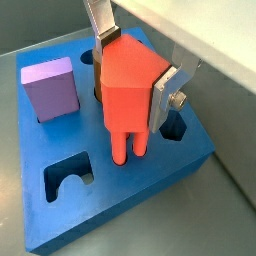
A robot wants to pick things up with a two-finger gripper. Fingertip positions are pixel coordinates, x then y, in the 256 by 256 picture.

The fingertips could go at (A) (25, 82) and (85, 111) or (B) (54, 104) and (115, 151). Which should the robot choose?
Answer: A

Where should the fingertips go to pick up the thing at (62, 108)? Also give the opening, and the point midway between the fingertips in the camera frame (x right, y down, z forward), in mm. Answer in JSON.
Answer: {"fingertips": [[21, 96], [86, 95]], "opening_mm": 78, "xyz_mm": [-88, -30, 194]}

